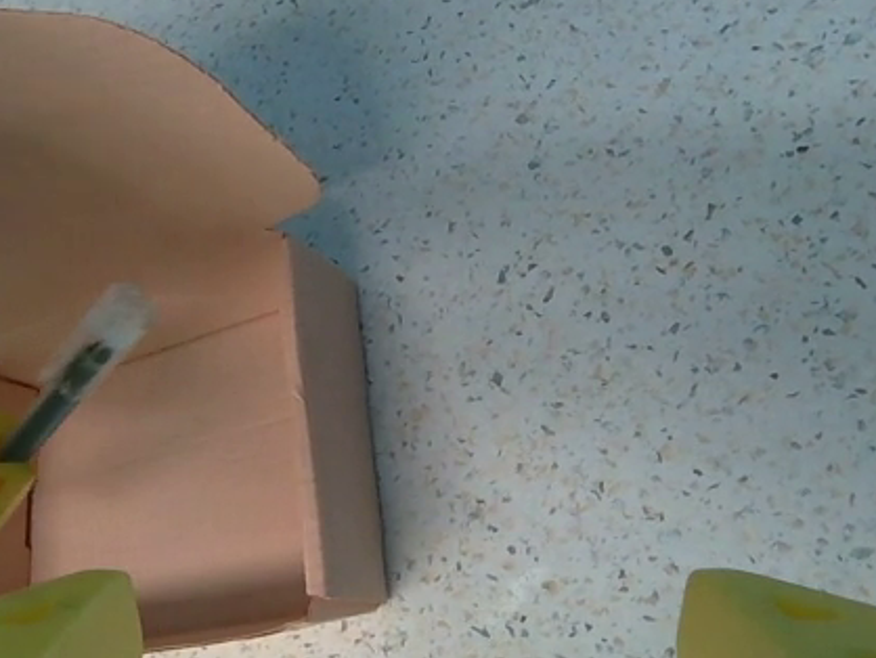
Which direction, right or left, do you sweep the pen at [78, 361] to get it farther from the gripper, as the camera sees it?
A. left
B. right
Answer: A.
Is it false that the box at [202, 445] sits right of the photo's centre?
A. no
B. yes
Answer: B.
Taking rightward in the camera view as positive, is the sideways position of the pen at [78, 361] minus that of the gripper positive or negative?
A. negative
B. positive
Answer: A.
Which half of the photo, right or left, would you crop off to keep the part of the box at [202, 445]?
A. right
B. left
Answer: A.
